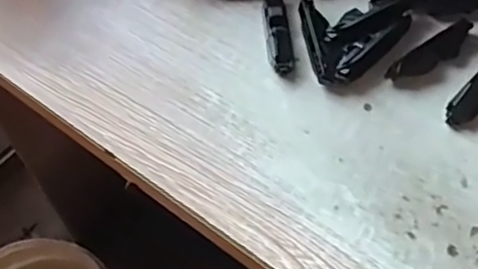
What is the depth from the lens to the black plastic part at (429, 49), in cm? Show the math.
Edges: (385, 78), (472, 23)
Physical size parallel to the image plane ≈ 7.8 cm
Size in pixels = √((472 − 385)² + (78 − 23)²) = 103 px
Focal length ≈ 630 px
Depth = focal length × physical size / size in pixels = 630 × 7.8 / 103 = 47.7 cm
